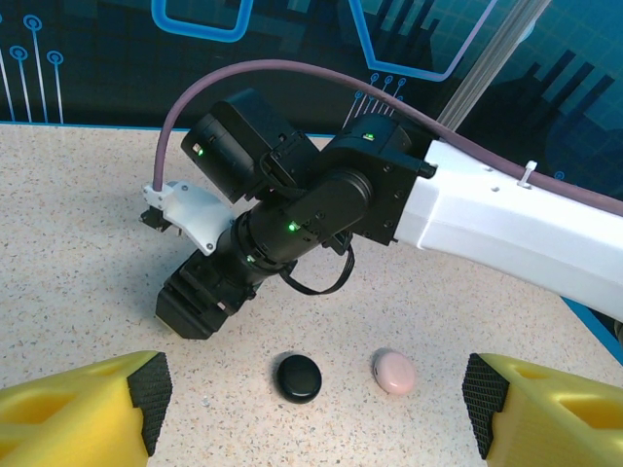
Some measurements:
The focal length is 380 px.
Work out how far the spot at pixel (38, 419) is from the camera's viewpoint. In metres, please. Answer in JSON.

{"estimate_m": 0.069}

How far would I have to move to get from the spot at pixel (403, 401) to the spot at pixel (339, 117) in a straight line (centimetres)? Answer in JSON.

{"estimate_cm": 55.1}

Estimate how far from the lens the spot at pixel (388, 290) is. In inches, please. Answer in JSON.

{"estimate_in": 21.1}

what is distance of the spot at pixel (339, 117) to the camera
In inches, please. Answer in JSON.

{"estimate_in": 30.4}

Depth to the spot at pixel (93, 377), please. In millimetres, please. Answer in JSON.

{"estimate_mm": 76}

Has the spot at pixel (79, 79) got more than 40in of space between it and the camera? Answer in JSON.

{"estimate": false}

